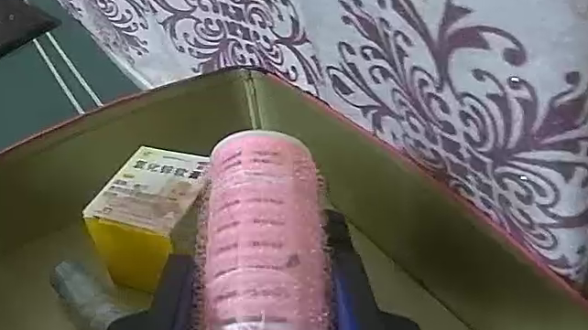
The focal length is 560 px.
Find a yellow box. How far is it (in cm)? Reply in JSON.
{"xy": [136, 219], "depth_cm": 21.8}
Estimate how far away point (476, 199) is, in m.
0.18
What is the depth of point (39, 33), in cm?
50.0
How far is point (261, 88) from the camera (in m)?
0.29
